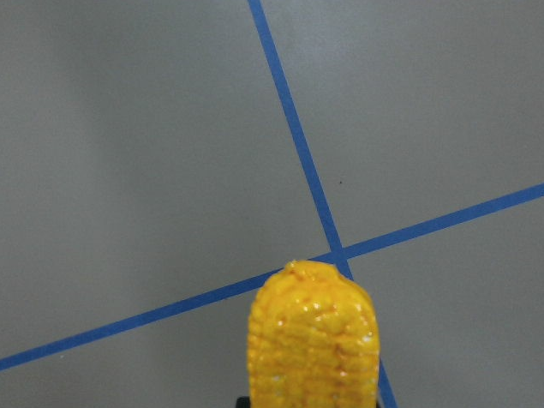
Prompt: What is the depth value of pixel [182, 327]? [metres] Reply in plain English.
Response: About 0.346 m.

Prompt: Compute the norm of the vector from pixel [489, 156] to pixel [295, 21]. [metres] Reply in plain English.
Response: Roughly 0.199 m in a straight line.

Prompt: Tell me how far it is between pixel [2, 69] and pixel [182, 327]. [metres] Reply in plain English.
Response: It's about 0.290 m.

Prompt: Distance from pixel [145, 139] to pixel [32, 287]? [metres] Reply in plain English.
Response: Just about 0.170 m.

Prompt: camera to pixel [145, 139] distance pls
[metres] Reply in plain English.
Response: Looks like 0.351 m.

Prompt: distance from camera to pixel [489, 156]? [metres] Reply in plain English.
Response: Pixel [489, 156] sits about 0.325 m away.

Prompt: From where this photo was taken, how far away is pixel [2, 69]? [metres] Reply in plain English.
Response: That's 0.365 m.

